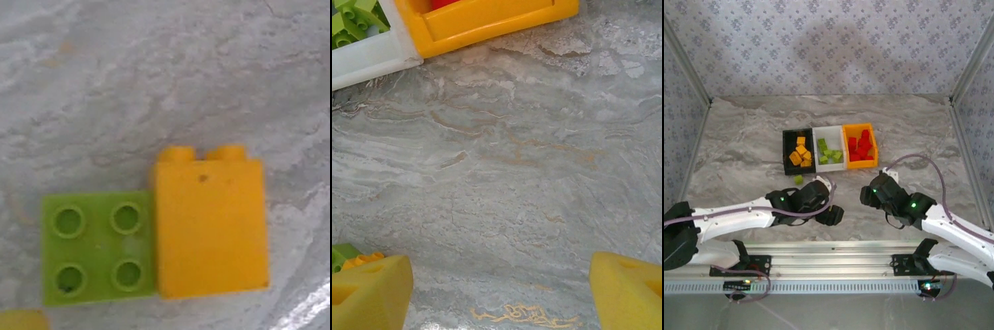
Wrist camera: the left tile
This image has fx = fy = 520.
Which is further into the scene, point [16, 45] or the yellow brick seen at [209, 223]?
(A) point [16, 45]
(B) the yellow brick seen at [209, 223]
A
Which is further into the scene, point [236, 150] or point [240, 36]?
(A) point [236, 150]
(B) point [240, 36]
B
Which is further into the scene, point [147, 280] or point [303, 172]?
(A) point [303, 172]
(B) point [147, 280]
A
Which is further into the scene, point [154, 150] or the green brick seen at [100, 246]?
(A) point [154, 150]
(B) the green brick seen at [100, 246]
A
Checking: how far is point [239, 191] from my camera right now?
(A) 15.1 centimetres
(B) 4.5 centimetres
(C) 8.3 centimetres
A
